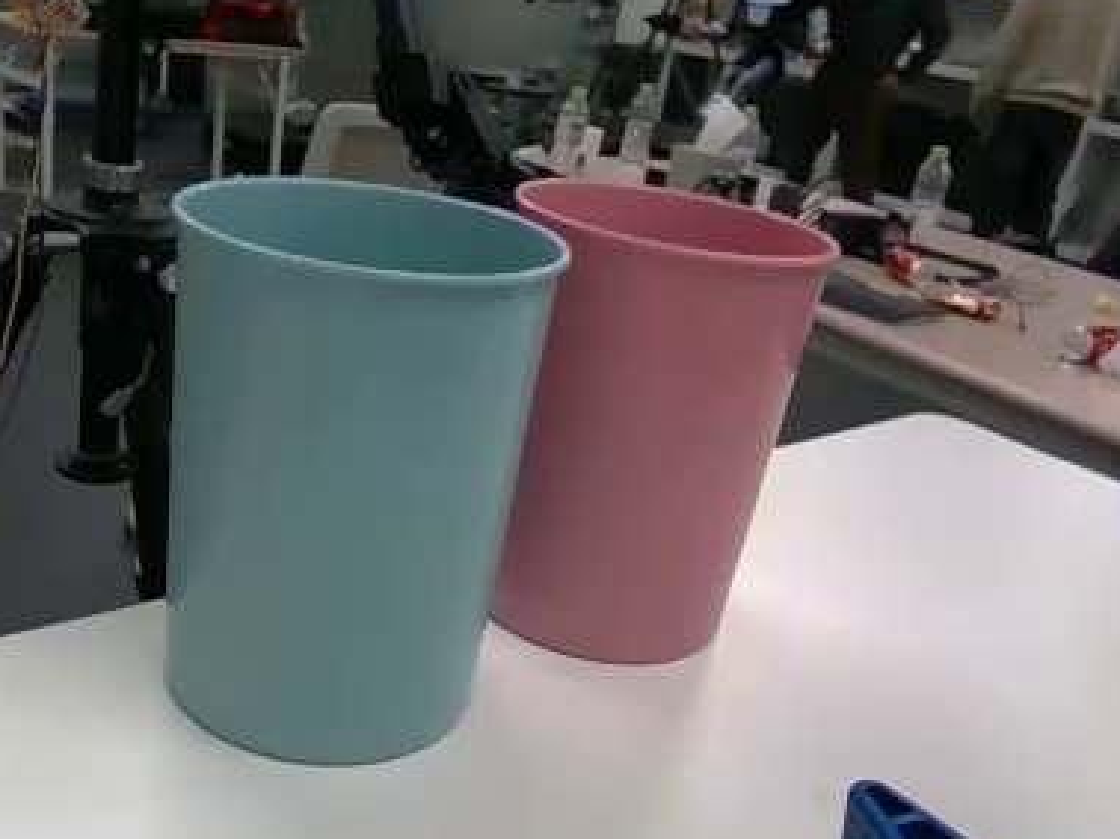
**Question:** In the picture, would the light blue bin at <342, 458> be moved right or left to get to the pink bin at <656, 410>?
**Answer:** Right

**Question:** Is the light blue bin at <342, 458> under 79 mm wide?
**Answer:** No

